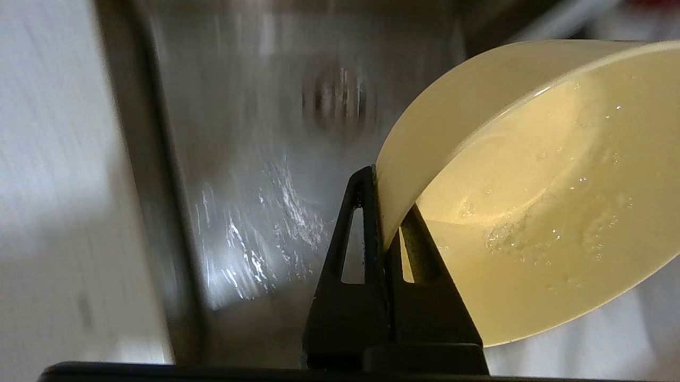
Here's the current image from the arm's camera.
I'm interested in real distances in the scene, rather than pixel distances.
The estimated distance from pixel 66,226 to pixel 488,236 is 231 millimeters.
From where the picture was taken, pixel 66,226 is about 196 millimeters away.
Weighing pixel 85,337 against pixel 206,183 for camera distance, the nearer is pixel 85,337.
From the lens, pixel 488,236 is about 173 millimeters away.
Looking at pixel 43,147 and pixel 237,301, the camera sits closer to pixel 43,147.
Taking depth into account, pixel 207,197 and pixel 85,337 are 263 millimeters apart.
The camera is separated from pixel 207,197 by 444 millimeters.
